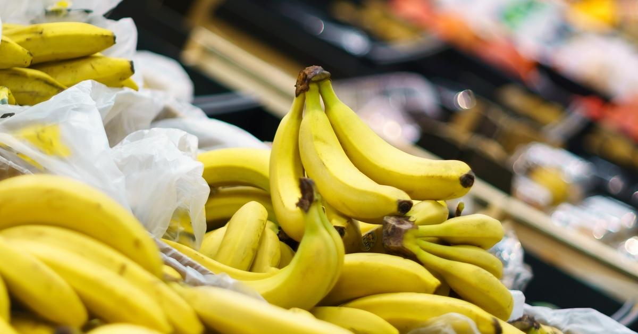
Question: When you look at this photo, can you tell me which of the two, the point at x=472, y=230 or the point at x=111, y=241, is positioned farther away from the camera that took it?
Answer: the point at x=472, y=230

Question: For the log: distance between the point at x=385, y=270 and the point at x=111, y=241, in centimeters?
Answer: 25.2 cm

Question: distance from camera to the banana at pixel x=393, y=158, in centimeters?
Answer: 92.7 cm

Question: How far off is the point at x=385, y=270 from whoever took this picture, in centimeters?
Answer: 86.8 cm

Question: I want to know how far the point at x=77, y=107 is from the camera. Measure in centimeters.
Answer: 93.2 cm

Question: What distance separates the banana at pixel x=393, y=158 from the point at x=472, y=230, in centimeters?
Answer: 10.4 cm

